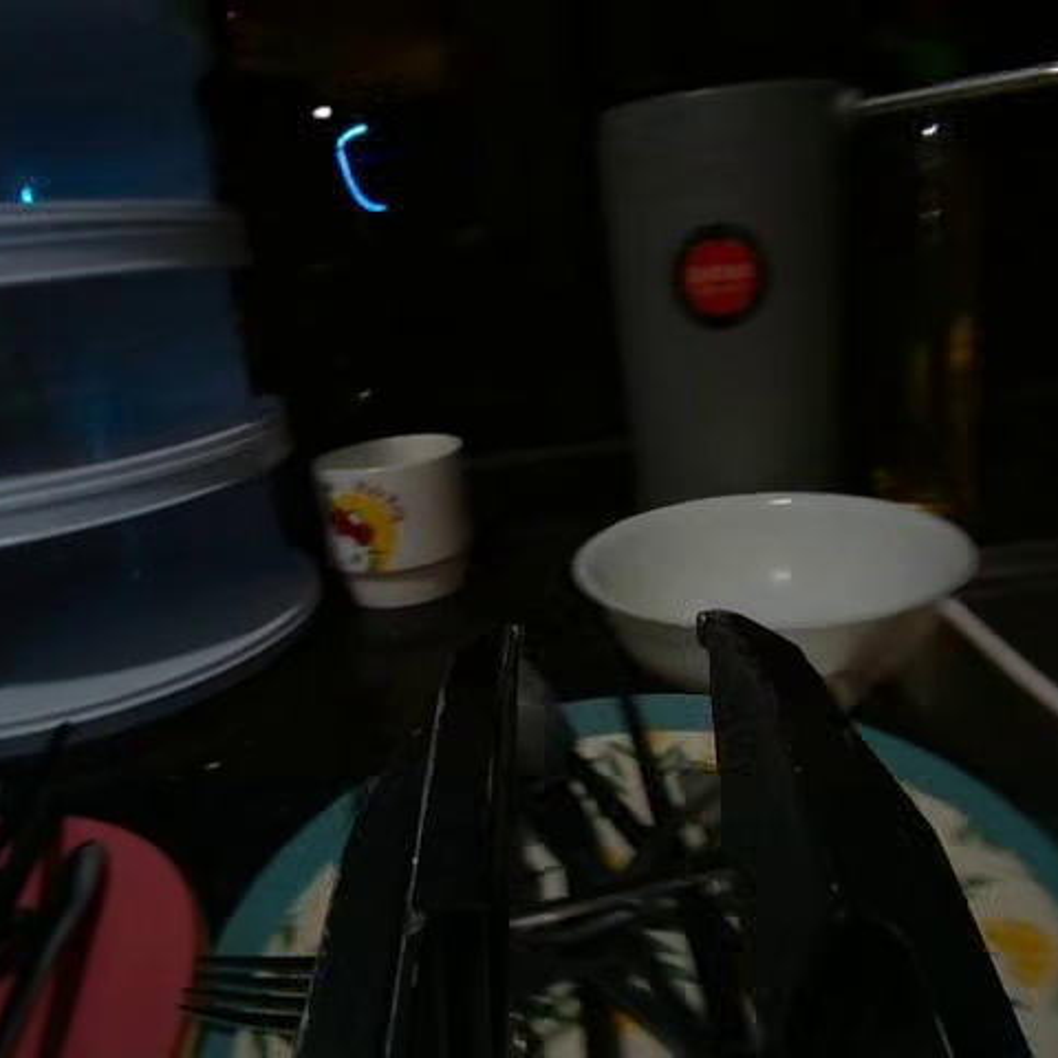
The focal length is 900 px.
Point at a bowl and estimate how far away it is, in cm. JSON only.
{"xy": [845, 574], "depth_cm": 39.9}
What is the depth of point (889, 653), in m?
0.32
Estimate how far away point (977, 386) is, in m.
0.53
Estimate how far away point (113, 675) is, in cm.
41.2
